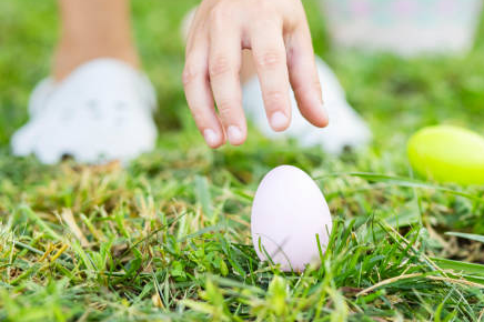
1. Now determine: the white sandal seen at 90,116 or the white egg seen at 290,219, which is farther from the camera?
The farther one is the white sandal.
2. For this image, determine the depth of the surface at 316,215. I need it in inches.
That's 19.3 inches.
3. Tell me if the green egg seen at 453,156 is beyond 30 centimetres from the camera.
yes
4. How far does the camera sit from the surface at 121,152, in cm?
Maybe 69.1 centimetres.
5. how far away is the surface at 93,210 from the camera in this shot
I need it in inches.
That's 22.4 inches.
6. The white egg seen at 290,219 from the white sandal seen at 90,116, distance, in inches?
About 10.7 inches apart.
